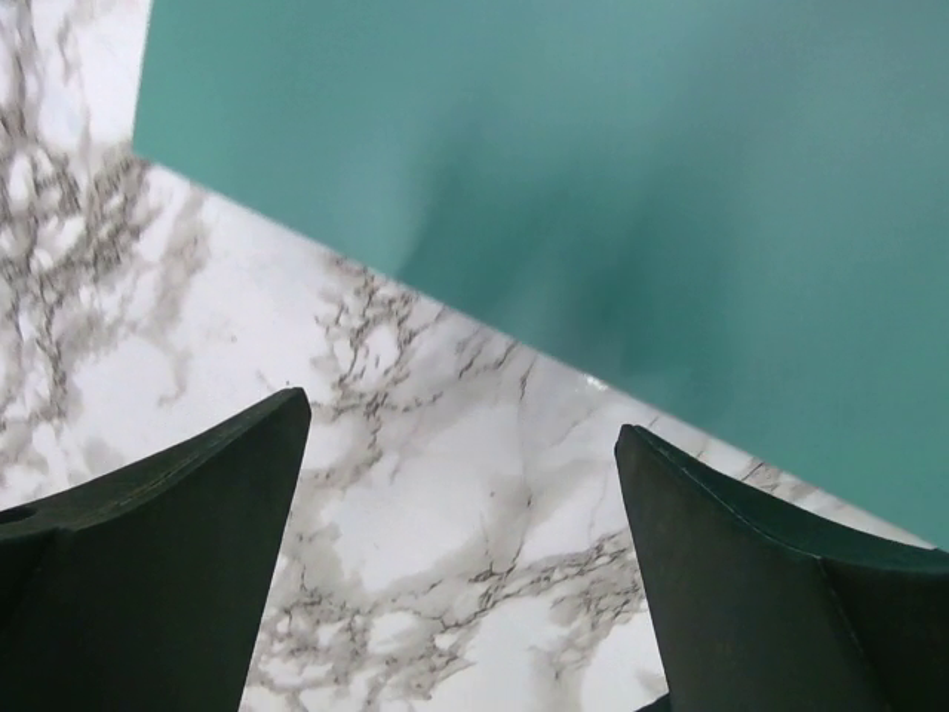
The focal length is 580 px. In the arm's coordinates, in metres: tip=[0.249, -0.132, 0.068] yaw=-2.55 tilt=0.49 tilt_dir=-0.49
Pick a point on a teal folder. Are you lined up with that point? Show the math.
Teal folder: pixel (684, 193)
Spot straight below the gripper: (499, 348)
Error right in the image ≈ 0.052 m
Error up in the image ≈ 0.054 m
Image right, in the arm's axes = (cos(yaw), sin(yaw)) = (cos(-2.55), sin(-2.55)) = (-0.830, -0.558)
Image up, in the arm's axes = (-sin(yaw), cos(yaw)) = (0.558, -0.830)
Move = error right * image right + error up * image up = 0.052 * (-0.830, -0.558) + 0.054 * (0.558, -0.830) = (-0.013, -0.074) m
Target = tip + move = (0.249, -0.132) + (-0.013, -0.074) = (0.236, -0.206) m
Length of the move = sqrt((-0.013)^2 + (-0.074)^2) = 0.075 m
Lined up (within 0.02 m)? 0.075 >= 0.02, so no
